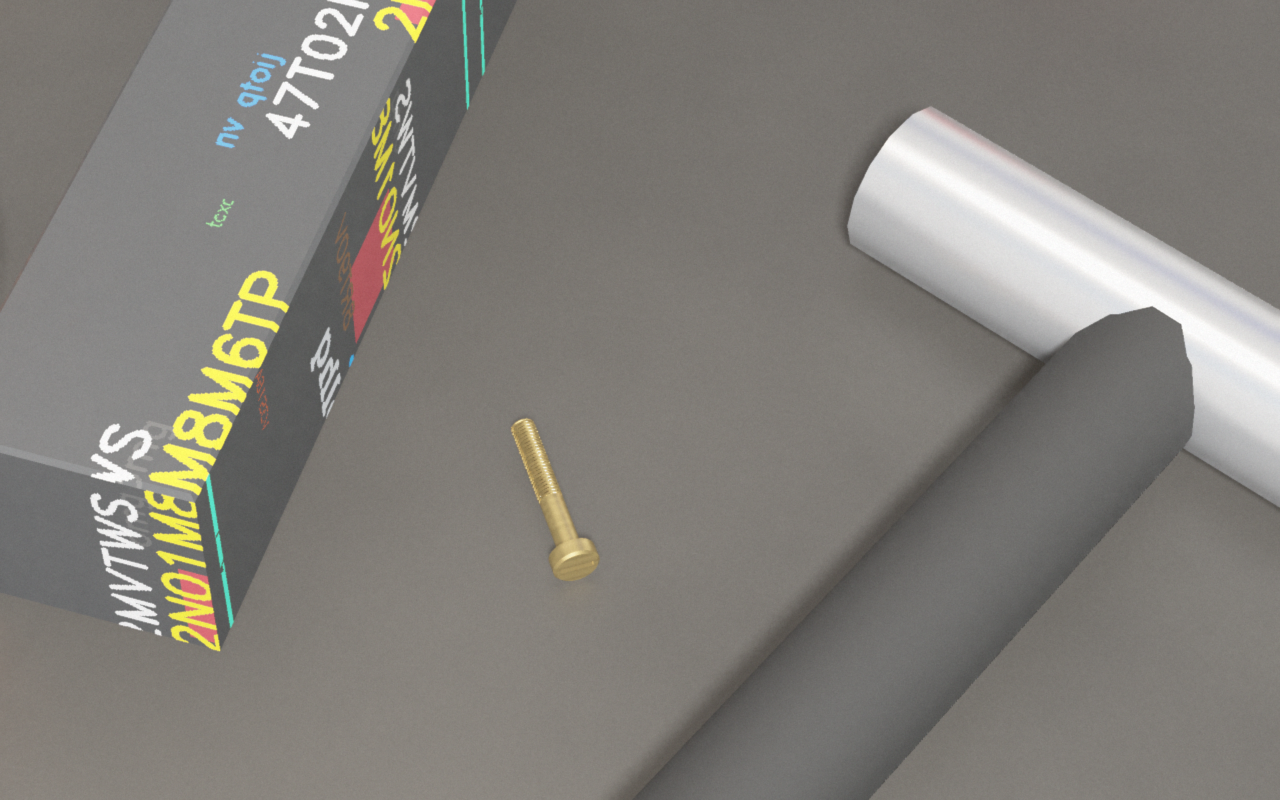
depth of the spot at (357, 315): 19.6 inches
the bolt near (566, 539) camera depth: 18.7 inches
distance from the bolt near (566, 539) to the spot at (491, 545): 0.5 inches
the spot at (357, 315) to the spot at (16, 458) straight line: 3.0 inches
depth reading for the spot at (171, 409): 17.5 inches
